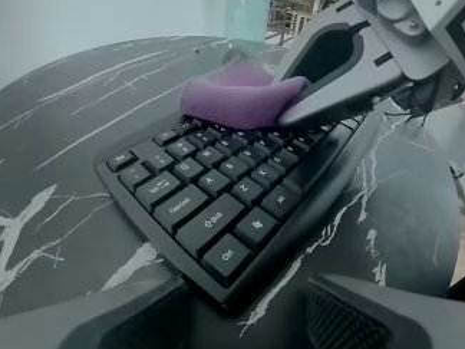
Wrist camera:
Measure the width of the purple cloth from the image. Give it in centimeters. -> about 7.9 centimeters
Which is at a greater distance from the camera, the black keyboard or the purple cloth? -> the purple cloth
